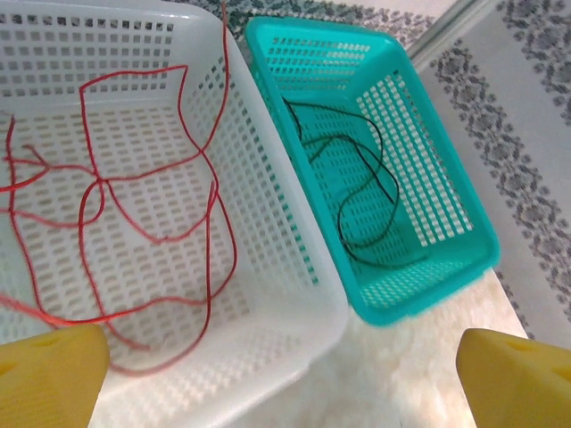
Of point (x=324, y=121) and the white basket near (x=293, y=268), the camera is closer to the white basket near (x=293, y=268).
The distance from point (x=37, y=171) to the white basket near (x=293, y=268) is 253 millimeters.
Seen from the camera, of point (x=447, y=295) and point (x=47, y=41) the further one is point (x=447, y=295).
